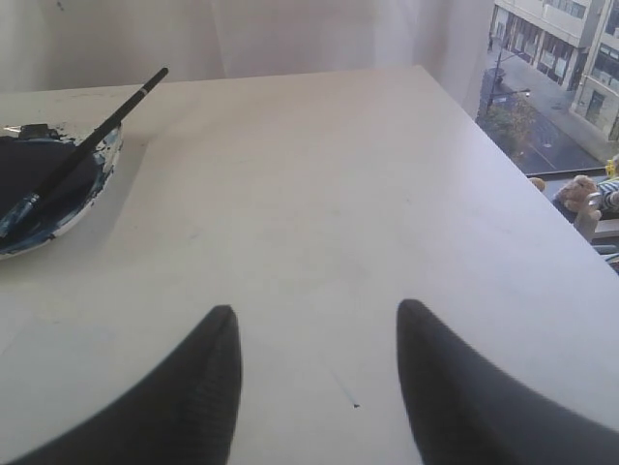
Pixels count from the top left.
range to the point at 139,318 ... 330 millimeters.
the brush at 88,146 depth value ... 480 millimeters.
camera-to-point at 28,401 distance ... 279 millimeters.
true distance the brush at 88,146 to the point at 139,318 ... 229 millimeters.
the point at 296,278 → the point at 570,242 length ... 221 millimeters.
